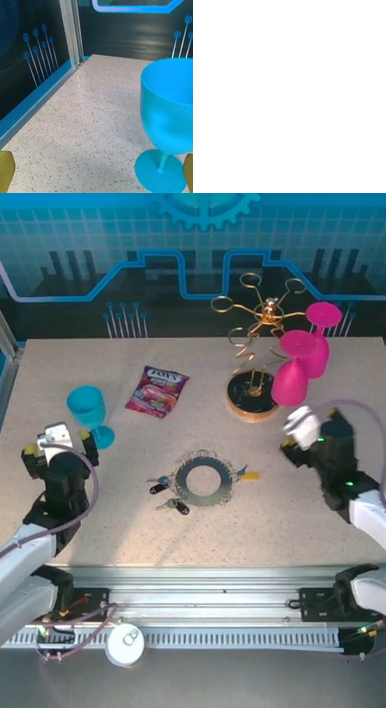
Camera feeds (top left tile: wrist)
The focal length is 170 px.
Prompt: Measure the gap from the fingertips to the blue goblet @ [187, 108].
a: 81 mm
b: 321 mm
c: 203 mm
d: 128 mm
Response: a: 81 mm

